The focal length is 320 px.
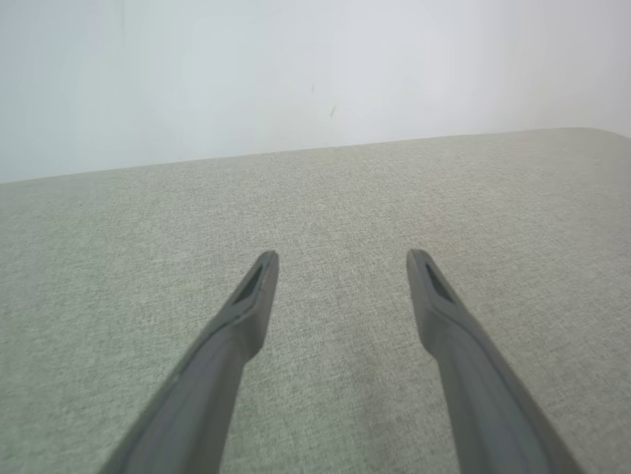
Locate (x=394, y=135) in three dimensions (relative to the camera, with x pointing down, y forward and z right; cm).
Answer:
(-19.4, 60.3, 15.2)

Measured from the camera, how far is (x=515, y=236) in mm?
229

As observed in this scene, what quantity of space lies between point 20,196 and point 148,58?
0.26m

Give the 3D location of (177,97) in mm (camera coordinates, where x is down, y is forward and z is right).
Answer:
(-204, 483, -201)

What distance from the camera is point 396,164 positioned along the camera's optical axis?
34.4 centimetres

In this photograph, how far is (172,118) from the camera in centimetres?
49.6

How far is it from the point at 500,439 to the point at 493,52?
692 millimetres

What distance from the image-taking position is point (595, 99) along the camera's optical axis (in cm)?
66.0

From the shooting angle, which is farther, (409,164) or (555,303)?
(409,164)

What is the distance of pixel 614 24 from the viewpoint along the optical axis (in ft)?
1.86

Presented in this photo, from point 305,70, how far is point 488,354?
0.53 meters

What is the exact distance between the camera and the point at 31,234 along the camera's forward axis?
23.4cm

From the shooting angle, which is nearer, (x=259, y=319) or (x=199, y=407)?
(x=199, y=407)

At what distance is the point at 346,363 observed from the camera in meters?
0.15

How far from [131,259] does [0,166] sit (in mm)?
430

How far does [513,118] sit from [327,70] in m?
0.42

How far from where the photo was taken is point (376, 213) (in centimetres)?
25.2

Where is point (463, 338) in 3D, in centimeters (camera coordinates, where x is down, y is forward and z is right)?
(2.4, 7.0, 3.5)

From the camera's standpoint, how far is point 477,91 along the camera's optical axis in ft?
1.95

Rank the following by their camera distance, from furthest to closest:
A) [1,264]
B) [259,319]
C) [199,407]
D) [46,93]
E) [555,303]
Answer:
[46,93], [1,264], [555,303], [259,319], [199,407]

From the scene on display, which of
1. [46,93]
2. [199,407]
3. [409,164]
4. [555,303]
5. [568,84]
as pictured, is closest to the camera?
[199,407]

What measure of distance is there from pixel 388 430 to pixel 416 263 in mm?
80

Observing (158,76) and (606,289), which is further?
(158,76)
